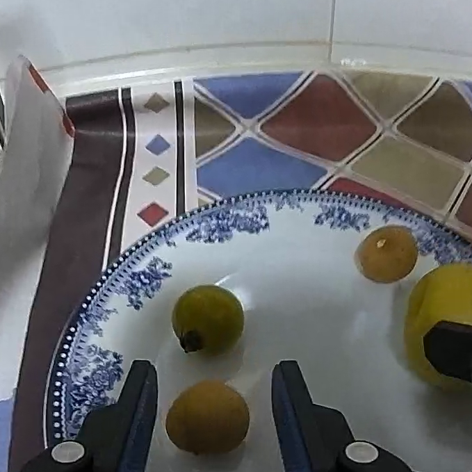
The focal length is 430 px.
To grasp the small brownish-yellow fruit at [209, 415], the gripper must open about 1.1 inches.
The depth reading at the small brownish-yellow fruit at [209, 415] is 5.1 inches.
